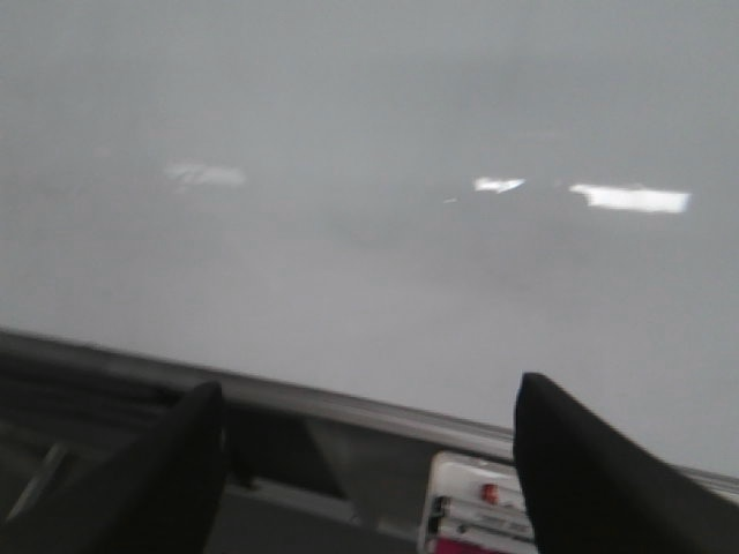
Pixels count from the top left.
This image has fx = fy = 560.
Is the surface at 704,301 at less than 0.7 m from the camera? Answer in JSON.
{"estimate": true}
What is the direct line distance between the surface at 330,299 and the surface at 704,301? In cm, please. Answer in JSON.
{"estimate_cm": 19.9}
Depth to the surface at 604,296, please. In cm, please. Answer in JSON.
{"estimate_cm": 29.7}
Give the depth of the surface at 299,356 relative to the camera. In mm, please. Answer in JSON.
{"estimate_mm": 354}
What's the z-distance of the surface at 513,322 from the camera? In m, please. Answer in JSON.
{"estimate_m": 0.313}
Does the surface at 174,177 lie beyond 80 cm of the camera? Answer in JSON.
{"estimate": false}
